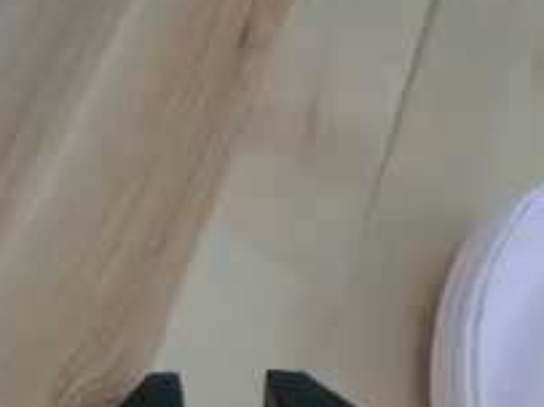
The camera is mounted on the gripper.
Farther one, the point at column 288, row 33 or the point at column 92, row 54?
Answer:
Looks like the point at column 288, row 33.
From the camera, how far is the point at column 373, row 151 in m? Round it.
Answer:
Approximately 0.27 m.
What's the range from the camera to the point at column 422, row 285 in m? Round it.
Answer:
It's about 0.26 m away.
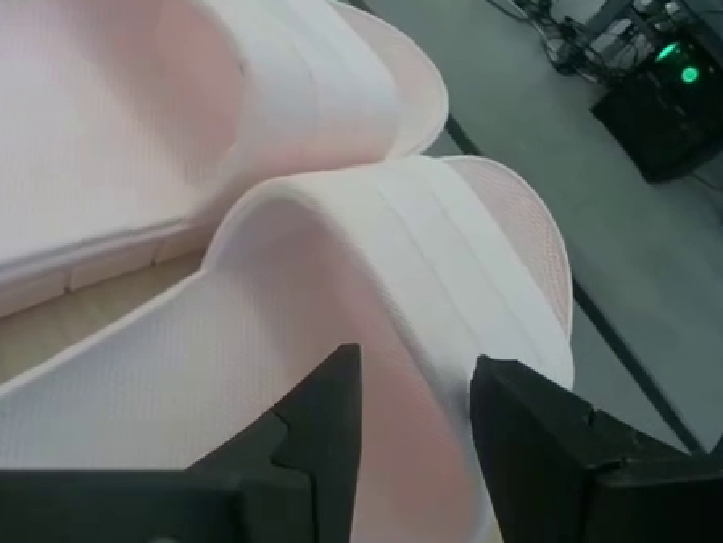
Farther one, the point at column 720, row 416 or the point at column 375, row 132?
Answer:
Looks like the point at column 720, row 416.
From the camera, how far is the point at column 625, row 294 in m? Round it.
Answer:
Approximately 1.85 m.
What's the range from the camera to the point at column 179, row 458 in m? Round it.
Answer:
It's about 0.12 m away.
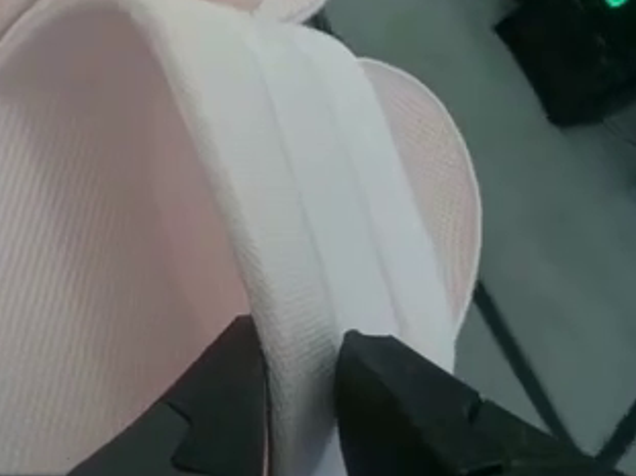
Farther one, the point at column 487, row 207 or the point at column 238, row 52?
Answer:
Looks like the point at column 487, row 207.
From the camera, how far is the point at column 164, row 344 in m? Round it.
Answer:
Approximately 0.12 m.
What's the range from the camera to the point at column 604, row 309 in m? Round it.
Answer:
It's about 2.19 m away.
